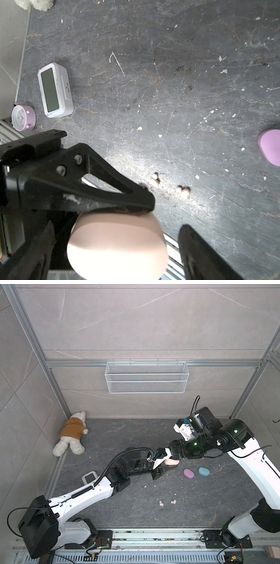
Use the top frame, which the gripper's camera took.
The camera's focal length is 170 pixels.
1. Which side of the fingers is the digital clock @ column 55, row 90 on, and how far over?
left by 164 mm
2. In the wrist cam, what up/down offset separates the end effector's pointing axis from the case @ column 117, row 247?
down by 3 mm
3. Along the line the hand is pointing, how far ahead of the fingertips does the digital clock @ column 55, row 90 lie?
408 mm
